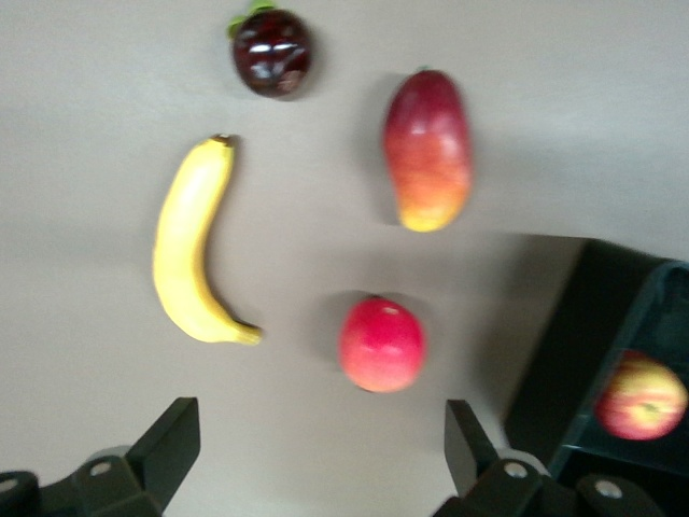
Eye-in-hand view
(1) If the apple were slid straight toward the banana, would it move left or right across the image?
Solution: left
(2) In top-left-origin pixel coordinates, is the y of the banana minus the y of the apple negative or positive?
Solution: negative
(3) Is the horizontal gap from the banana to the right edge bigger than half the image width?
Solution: yes
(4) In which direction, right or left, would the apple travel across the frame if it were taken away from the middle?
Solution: right
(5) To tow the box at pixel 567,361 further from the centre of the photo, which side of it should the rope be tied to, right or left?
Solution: right
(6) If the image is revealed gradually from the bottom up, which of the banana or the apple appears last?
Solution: the banana
